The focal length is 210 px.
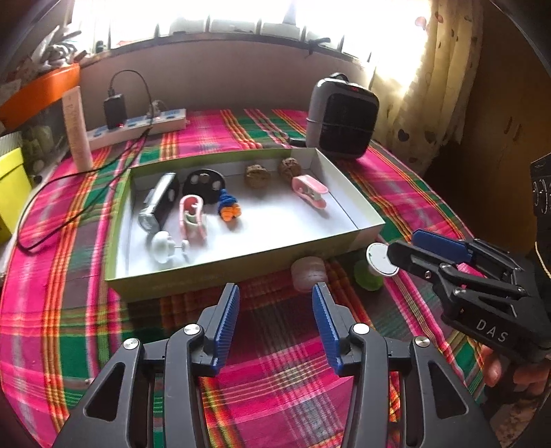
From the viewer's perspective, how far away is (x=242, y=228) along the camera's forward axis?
7.91 inches

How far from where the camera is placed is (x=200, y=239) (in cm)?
18.4

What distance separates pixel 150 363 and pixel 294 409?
0.327 ft

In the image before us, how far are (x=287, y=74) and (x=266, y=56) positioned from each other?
0.085 meters

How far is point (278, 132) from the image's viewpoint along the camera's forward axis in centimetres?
37.9

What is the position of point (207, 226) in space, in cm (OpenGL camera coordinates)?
(-6.4, 0.8, -19.6)

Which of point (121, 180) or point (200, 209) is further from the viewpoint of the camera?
point (121, 180)

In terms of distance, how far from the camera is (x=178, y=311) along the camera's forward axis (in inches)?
5.46

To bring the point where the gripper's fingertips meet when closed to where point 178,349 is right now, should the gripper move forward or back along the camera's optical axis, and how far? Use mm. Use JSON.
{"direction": "back", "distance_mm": 67}

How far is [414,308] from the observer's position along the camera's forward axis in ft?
0.547

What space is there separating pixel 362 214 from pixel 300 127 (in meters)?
0.304

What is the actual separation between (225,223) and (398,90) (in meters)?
0.773

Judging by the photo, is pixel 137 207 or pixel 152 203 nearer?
pixel 152 203

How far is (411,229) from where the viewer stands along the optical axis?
246 mm

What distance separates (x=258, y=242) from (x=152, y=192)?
116 millimetres

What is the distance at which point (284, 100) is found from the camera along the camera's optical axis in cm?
54.7

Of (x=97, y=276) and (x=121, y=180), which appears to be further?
(x=121, y=180)

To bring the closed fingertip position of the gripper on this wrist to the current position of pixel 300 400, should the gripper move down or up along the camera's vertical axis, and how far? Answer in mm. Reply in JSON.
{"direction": "down", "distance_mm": 76}

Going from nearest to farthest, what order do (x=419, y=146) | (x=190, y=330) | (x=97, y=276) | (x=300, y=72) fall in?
1. (x=190, y=330)
2. (x=97, y=276)
3. (x=300, y=72)
4. (x=419, y=146)

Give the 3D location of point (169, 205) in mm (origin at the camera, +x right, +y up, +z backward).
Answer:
(-106, 29, -193)

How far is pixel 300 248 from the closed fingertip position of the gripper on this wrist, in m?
0.041

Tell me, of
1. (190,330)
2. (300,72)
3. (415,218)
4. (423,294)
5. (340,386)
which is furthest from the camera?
(300,72)

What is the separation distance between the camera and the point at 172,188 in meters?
0.196

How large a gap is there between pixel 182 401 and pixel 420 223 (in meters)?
0.328

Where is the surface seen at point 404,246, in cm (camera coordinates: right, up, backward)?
(8.7, -0.9, -12.5)

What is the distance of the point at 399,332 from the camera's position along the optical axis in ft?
0.490

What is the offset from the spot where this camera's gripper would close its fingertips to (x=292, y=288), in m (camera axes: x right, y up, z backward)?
(0.014, -0.009, -0.037)
